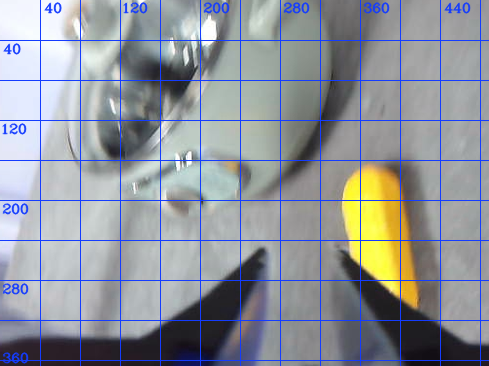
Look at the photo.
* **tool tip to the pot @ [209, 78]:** 207 millimeters
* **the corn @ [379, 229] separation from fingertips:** 175 millimeters
